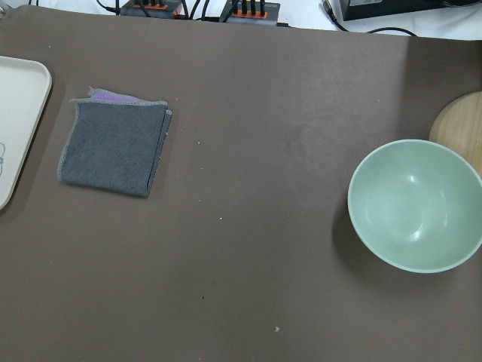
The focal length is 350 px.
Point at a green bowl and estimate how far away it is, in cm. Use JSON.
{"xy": [416, 192], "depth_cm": 38.8}
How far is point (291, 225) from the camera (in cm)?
40.8
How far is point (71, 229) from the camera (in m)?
0.436
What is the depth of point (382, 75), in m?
0.442
